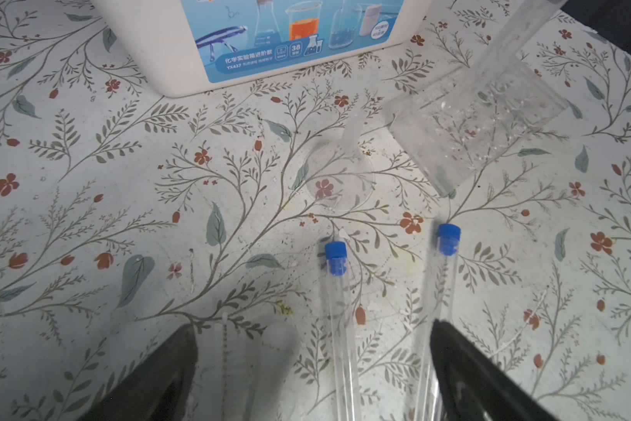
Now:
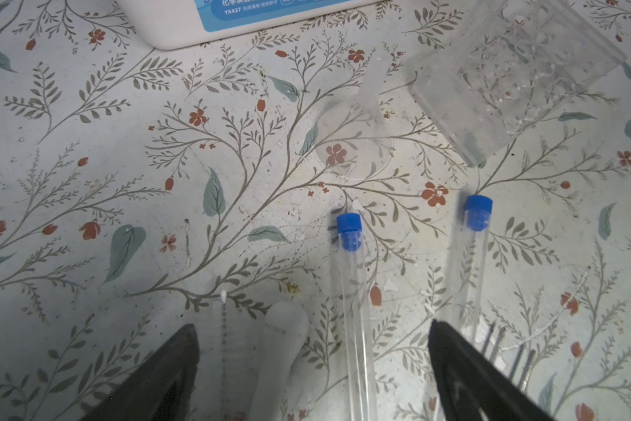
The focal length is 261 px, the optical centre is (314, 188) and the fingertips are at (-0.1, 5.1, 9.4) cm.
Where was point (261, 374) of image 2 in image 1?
[257, 389]
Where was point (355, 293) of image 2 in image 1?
[342, 314]
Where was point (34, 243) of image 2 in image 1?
[53, 273]
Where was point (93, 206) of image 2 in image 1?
[107, 238]
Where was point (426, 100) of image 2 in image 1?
[402, 139]
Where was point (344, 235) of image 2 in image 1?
[331, 261]
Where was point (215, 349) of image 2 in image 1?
[217, 367]
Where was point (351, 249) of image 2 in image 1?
[337, 273]
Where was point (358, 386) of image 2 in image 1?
[344, 398]
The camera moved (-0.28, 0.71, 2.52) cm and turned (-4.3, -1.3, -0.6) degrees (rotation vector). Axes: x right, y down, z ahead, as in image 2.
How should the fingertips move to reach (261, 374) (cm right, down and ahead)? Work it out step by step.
Same point in image 1: (257, 389)
Lens distortion: small, but non-square pixels can throw off triangulation
Estimated depth ~ 13.4 cm
Right of the camera ~ -2.7 cm
Down from the camera ~ 8.9 cm
Offset = (right, down, depth) - fingertips = (-2.7, 8.9, 13.4) - (-0.1, 5.1, 9.4) = (-2.6, 3.8, 4.0) cm
Would closing now pinch that exact spot? no
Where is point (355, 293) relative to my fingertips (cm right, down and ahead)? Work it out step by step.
Same point in image 1: (342, 314)
Lens distortion: small
With the camera's turn undone = (342, 314) rotated by (4.3, 1.3, 0.6) degrees = (346, 291)
Shift in x = 346 - 355 = -9 px, too small to triangulate
Estimated depth ~ 16.2 cm
Right of the camera ~ 2.6 cm
Down from the camera ~ 6.1 cm
Offset = (right, down, depth) - fingertips = (2.6, 6.1, 16.2) - (-0.1, 5.1, 9.4) = (2.7, 1.0, 6.8) cm
Would closing now pinch that exact spot? no
